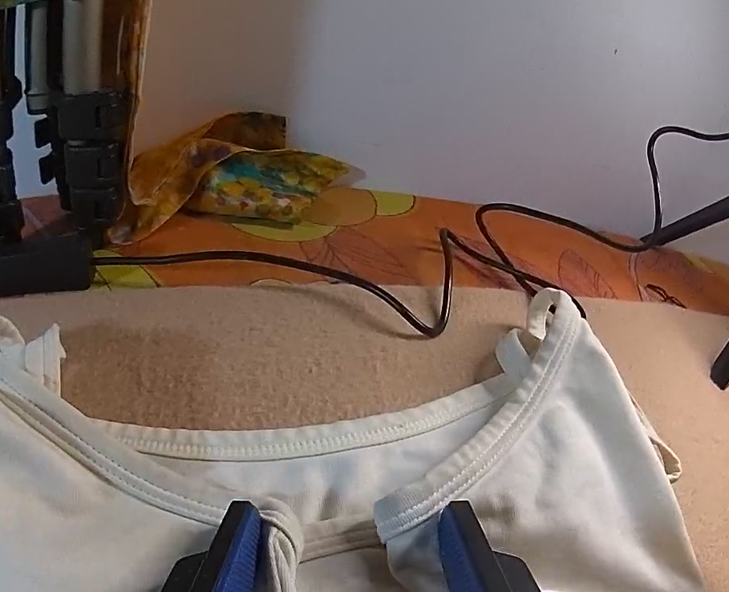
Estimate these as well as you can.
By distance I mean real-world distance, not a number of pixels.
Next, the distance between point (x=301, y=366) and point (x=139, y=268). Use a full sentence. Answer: Taking depth into account, point (x=301, y=366) and point (x=139, y=268) are 3.2 inches apart.
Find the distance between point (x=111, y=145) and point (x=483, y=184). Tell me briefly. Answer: The distance from point (x=111, y=145) to point (x=483, y=184) is 7.7 inches.
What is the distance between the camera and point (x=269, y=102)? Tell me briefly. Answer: The distance between the lens and point (x=269, y=102) is 8.8 inches.
